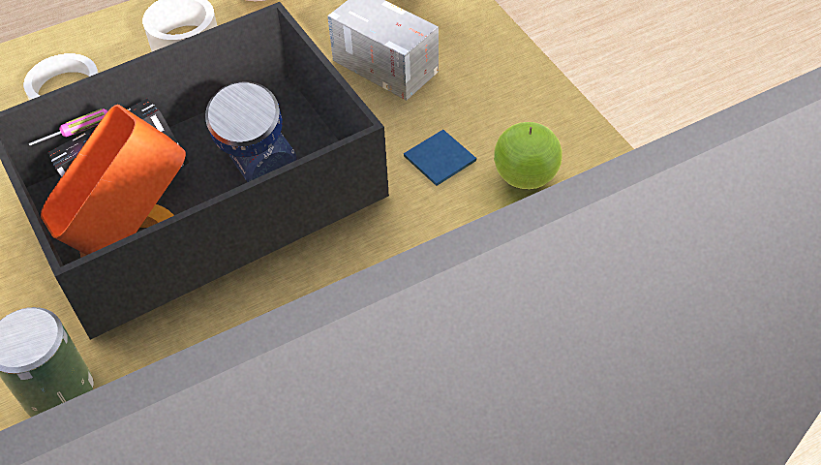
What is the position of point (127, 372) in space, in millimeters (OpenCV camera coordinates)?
(-302, 149, 1015)

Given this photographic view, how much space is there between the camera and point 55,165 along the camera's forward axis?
1076 mm

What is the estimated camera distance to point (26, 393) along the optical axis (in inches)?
36.56

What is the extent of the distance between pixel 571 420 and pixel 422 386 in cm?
20.2

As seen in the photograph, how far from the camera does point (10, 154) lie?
3.706 ft

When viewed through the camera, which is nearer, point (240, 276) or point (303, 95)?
point (240, 276)

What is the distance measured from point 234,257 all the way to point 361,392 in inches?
23.42

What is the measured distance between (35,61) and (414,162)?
56.5cm

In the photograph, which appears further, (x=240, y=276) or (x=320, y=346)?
(x=240, y=276)

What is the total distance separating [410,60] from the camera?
121.2 cm

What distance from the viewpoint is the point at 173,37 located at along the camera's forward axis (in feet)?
4.177

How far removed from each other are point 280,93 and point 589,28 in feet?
5.412

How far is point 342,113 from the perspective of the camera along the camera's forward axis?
3.768 feet

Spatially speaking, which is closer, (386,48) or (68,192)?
(68,192)

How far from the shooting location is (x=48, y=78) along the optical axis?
1299mm

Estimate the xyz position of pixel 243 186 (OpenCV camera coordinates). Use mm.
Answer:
(-178, -49, 1013)

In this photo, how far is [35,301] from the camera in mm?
1074

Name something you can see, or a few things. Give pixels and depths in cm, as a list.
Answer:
- can (244, 119): 108.8 cm
